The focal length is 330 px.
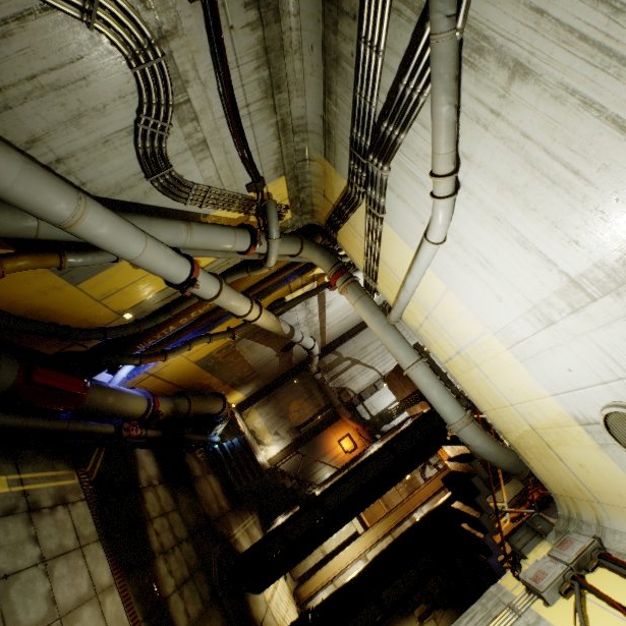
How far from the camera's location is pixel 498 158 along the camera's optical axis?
3281 millimetres

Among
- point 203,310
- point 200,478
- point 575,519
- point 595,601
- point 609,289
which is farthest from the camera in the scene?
point 200,478

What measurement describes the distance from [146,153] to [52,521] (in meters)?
5.85

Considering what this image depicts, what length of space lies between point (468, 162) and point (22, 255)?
5596mm

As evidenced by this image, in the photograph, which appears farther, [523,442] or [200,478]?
[200,478]

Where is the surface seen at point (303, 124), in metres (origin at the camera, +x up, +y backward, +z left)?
(3.43, -5.97, 0.16)

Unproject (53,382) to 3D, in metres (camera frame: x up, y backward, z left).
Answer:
(-1.24, -5.84, 4.62)

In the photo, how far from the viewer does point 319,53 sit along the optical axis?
4794 mm

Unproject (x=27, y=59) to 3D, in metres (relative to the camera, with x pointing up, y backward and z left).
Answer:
(2.62, -3.43, 2.95)

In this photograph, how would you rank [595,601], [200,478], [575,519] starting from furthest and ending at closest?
[200,478], [575,519], [595,601]

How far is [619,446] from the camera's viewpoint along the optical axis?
3829 millimetres

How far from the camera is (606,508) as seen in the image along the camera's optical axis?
15.7ft

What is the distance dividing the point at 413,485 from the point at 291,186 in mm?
16042

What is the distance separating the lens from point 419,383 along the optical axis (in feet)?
23.5

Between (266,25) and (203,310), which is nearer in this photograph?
(266,25)

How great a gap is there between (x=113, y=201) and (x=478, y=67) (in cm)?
512

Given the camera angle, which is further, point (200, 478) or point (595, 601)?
point (200, 478)

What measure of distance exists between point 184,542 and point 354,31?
35.1 ft

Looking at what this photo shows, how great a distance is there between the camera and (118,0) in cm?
341

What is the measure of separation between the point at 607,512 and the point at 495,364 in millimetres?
2612

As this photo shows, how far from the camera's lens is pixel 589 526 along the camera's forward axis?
509 centimetres

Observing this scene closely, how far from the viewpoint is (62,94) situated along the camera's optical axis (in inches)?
150

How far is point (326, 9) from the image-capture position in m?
4.22
